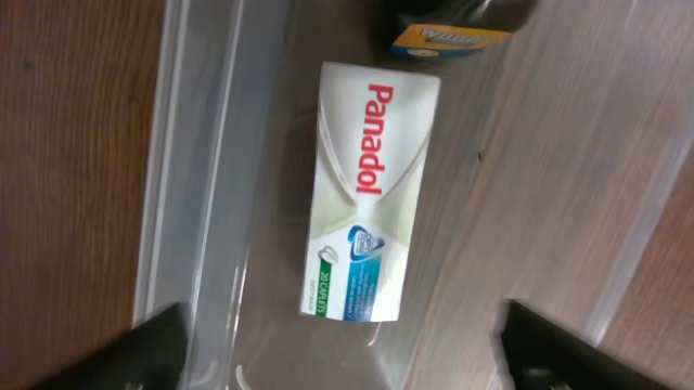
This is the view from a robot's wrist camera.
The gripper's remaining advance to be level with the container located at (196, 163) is 4.2in.
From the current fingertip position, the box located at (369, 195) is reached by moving 0.4in right, 0.0in up and 3.0in forward.
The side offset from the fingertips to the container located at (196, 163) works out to 3.2in left.
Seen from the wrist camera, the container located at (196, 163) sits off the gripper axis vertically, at 0.2in up.
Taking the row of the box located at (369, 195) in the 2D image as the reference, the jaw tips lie below it.
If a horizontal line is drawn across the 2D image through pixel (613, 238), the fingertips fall below it.
